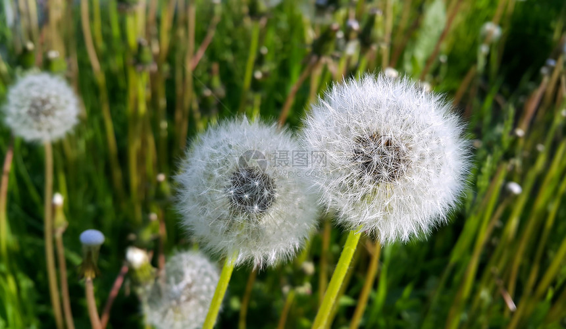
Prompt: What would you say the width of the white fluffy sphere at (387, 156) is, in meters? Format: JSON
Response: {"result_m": 0.044}

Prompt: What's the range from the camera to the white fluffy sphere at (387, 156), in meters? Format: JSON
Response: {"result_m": 0.161}

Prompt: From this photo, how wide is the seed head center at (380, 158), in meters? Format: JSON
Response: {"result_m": 0.014}

